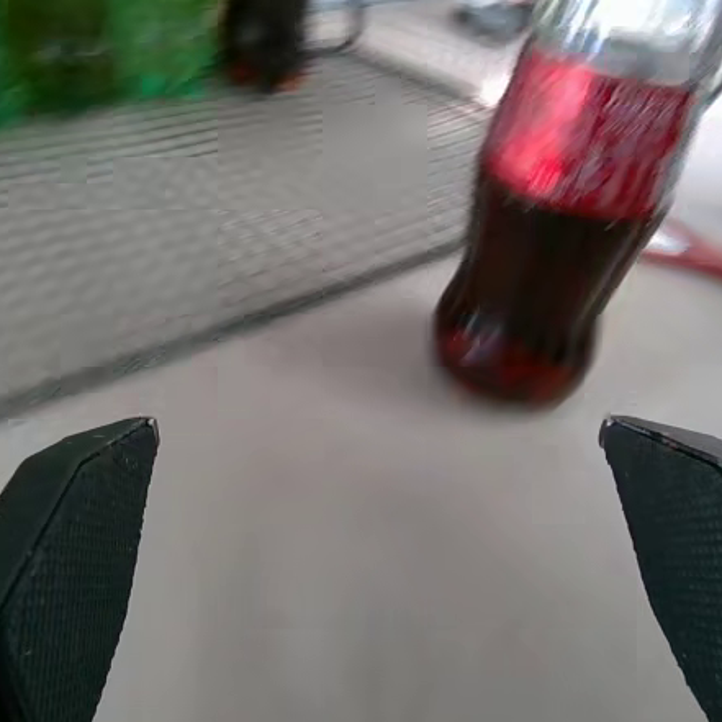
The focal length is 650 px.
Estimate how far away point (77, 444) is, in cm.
8.5
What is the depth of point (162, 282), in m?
0.246
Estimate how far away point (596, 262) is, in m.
0.187
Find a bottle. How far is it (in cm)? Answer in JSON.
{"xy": [596, 113], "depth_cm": 16.3}
